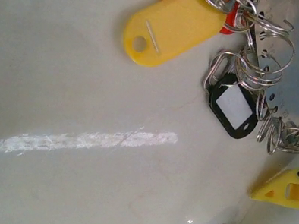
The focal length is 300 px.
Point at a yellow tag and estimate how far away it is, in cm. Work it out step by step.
Location: (172, 24)
Opposite edges: (158, 1), (185, 51)
Size in the image = sqrt((185 - 158)^2 + (51 - 1)^2) = 57 px
Actual size: about 2.2 cm
Depth = focal length * actual size / size in the image = 300 * 2.2 / 57 = 11.6 cm
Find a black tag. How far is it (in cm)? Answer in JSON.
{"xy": [233, 108], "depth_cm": 16.0}
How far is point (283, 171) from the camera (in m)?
0.221
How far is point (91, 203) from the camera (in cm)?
14.8
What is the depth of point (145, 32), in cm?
11.3
